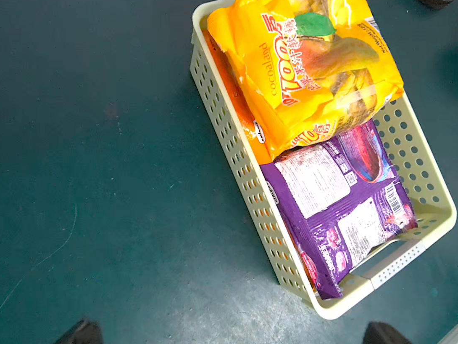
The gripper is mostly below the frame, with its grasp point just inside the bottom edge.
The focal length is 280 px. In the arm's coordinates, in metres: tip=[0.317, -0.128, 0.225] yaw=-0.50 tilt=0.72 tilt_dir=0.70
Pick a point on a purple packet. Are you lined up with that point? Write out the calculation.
Purple packet: pixel (335, 205)
Spot straight below the gripper: (171, 271)
Offset right in the image: about 0.147 m
Offset up in the image: about 0.061 m
Image right, in the arm's axes = (cos(yaw), sin(yaw)) = (cos(-0.50), sin(-0.50)) = (0.878, -0.479)
Image up, in the arm's axes = (-sin(yaw), cos(yaw)) = (0.479, 0.878)
Move = offset right * image right + offset up * image up = 0.147 * (0.878, -0.479) + 0.061 * (0.479, 0.878) = (0.158, -0.017) m
Goal = tip + move = (0.317, -0.128) + (0.158, -0.017) = (0.475, -0.145) m
Distance to move = sqrt(0.158^2 + (-0.017)^2) = 0.159 m
Lined up (within 0.02 m)? 0.159 >= 0.02, so no
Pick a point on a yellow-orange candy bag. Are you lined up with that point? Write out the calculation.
Yellow-orange candy bag: pixel (305, 65)
Spot straight below the gripper: (171, 271)
Offset right in the image: about 0.095 m
Offset up in the image: about 0.168 m
Image right, in the arm's axes = (cos(yaw), sin(yaw)) = (cos(-0.50), sin(-0.50)) = (0.878, -0.479)
Image up, in the arm's axes = (-sin(yaw), cos(yaw)) = (0.479, 0.878)
Move = offset right * image right + offset up * image up = 0.095 * (0.878, -0.479) + 0.168 * (0.479, 0.878) = (0.164, 0.102) m
Goal = tip + move = (0.317, -0.128) + (0.164, 0.102) = (0.481, -0.026) m
Distance to move = sqrt(0.164^2 + 0.102^2) = 0.193 m
Lined up (within 0.02 m)? 0.193 >= 0.02, so no
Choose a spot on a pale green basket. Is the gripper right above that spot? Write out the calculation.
Pale green basket: pixel (439, 180)
Spot straight below the gripper: (171, 271)
Offset right in the image: about 0.284 m
Offset up in the image: about 0.091 m
Image right, in the arm's axes = (cos(yaw), sin(yaw)) = (cos(-0.50), sin(-0.50)) = (0.878, -0.479)
Image up, in the arm's axes = (-sin(yaw), cos(yaw)) = (0.479, 0.878)
Move = offset right * image right + offset up * image up = 0.284 * (0.878, -0.479) + 0.091 * (0.479, 0.878) = (0.293, -0.056) m
Goal = tip + move = (0.317, -0.128) + (0.293, -0.056) = (0.610, -0.184) m
Distance to move = sqrt(0.293^2 + (-0.056)^2) = 0.298 m
Lined up (within 0.02 m)? 0.298 >= 0.02, so no
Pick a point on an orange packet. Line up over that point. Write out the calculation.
Orange packet: pixel (243, 113)
Spot straight below the gripper: (171, 271)
Offset right in the image: about 0.055 m
Offset up in the image: about 0.142 m
Image right, in the arm's axes = (cos(yaw), sin(yaw)) = (cos(-0.50), sin(-0.50)) = (0.878, -0.479)
Image up, in the arm's axes = (-sin(yaw), cos(yaw)) = (0.479, 0.878)
Move = offset right * image right + offset up * image up = 0.055 * (0.878, -0.479) + 0.142 * (0.479, 0.878) = (0.116, 0.098) m
Goal = tip + move = (0.317, -0.128) + (0.116, 0.098) = (0.433, -0.030) m
Distance to move = sqrt(0.116^2 + 0.098^2) = 0.152 m
Lined up already (within 0.02 m)? 0.152 >= 0.02, so no
